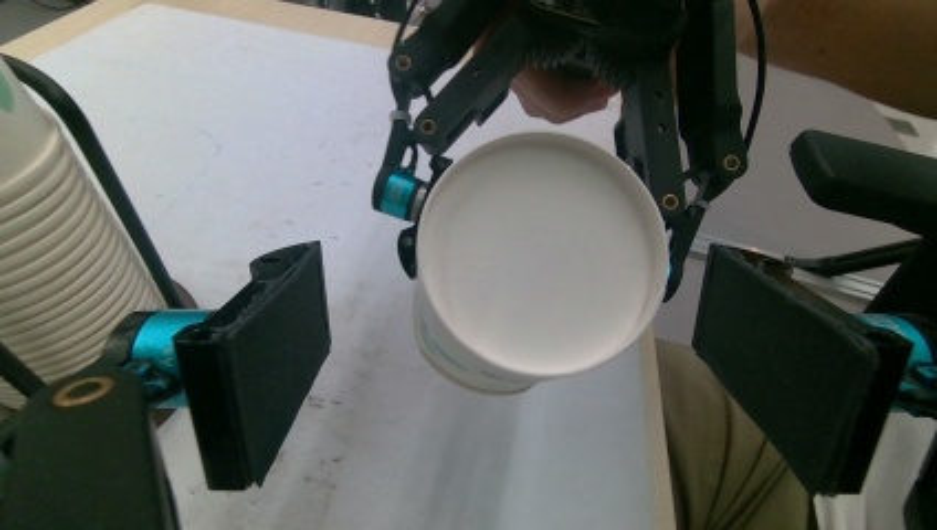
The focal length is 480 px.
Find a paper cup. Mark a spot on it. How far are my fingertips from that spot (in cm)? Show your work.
Where the fingertips would meet: at (509, 296), depth ≈ 11.4 cm
Paper cup: at (542, 239), depth ≈ 12.3 cm
Ahead = object depth - fingertip depth = 12.3 - 11.4 = 0.9 cm
Right of the fingertips ≈ 0.9 cm
Down from the fingertips ≈ -1.4 cm
Distance = √(ahead² + right² + down²) = √(0.9² + 0.9² + (-1.4)²) = 1.9 cm
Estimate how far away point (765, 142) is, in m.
1.557
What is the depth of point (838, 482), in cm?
6.9
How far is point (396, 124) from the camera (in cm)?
15.9
